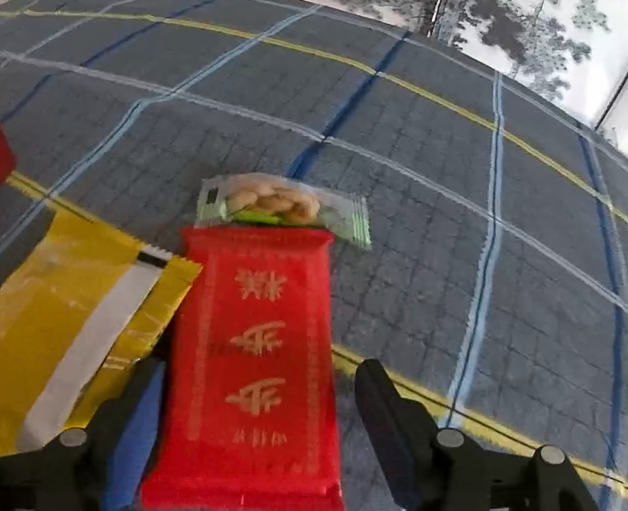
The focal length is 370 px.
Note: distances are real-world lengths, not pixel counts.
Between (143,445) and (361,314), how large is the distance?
94mm

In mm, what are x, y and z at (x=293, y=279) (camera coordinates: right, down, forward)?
(-8, 9, 136)

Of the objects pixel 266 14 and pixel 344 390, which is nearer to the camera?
pixel 344 390

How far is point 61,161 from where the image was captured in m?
0.166

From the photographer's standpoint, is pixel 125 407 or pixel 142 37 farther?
pixel 142 37

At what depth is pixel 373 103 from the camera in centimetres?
23.7

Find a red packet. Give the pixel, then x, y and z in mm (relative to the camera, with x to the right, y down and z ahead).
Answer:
(262, 367), at (-16, 36, 114)

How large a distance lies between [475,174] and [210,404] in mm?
197

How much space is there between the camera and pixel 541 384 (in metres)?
0.141

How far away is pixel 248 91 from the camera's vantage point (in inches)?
8.79

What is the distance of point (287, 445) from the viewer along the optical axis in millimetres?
102

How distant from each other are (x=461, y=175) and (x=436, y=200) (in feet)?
0.116

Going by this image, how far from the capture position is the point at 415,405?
9.0 centimetres

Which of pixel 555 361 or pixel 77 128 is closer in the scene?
pixel 555 361

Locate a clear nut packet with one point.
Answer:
(280, 207)

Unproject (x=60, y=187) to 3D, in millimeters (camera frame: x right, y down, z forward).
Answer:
(-128, -37, 156)

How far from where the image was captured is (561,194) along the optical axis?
8.94 inches

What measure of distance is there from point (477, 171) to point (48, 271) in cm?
23.4

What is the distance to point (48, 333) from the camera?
9.8 cm
